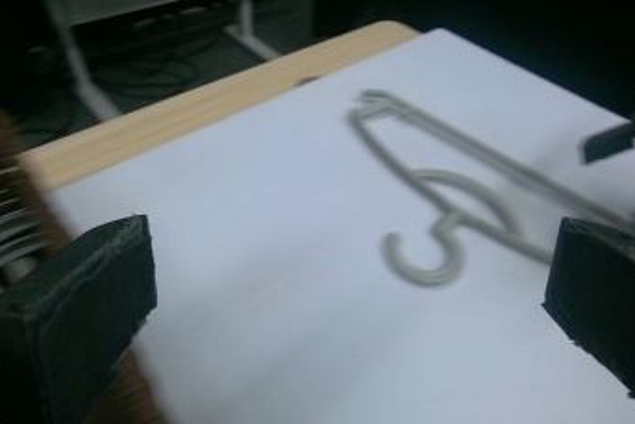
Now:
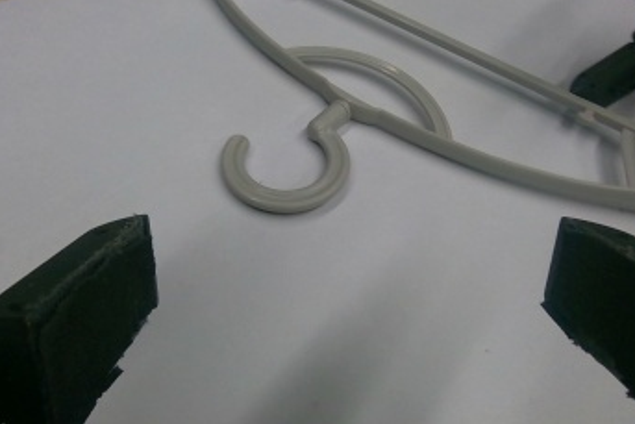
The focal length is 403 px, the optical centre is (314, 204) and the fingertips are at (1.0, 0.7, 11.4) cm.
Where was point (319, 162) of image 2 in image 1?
[443, 251]
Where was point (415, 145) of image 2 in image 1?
[503, 243]
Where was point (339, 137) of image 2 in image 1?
[456, 236]
